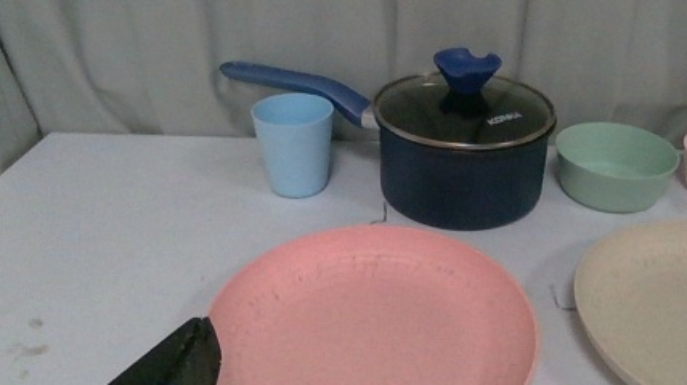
To center the gripper on the pink plate located at <373, 345>, go left or right? Format: JSON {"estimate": "left"}
In the approach direction, what's the distance between the fingertips and the pink plate located at <373, 345>, in centimeters? Round it. Format: JSON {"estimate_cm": 26}
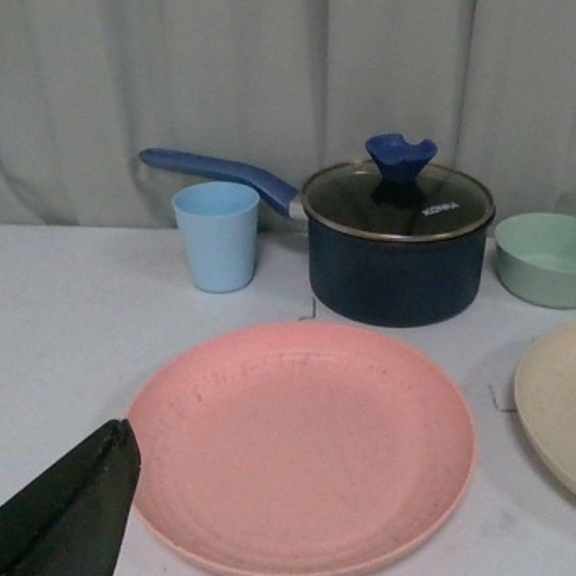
To center the gripper on the pink plate located at <301, 446>, go left or right? Format: JSON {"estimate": "left"}
In the approach direction, what's the distance between the fingertips and the pink plate located at <301, 446>, in centimeters? Round it. Format: JSON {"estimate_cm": 27}
